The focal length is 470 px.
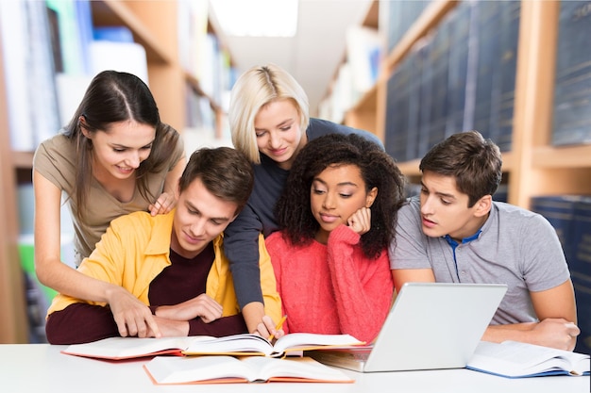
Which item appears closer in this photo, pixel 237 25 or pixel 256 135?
pixel 256 135

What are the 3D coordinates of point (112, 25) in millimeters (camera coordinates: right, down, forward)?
(-643, -602, 1665)

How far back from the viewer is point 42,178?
3.51 ft

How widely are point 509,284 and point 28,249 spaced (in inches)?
47.0

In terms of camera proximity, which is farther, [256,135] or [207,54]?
[207,54]

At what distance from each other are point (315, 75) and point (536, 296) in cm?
408

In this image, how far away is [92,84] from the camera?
1.08 metres

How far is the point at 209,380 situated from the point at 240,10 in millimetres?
3040

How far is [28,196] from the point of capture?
1258mm

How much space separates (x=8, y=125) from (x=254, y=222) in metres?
0.61

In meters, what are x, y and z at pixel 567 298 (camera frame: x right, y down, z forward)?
(0.64, 0.24, 1.10)

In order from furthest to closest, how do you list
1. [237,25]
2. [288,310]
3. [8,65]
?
[237,25] > [288,310] > [8,65]

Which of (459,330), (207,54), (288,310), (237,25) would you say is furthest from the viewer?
(237,25)

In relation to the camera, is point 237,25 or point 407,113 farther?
point 237,25

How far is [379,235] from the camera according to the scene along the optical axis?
47.6 inches

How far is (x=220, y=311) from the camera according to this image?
3.53 ft

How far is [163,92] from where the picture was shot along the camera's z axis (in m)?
2.13

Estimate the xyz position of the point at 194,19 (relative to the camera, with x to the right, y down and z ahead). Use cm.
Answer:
(-55, -96, 255)

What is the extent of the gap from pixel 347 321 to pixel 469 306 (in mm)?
441

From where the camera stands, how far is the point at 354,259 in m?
1.26

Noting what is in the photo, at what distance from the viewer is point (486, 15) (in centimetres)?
145

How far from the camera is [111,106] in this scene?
1050 millimetres

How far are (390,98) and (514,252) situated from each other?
1.59 metres
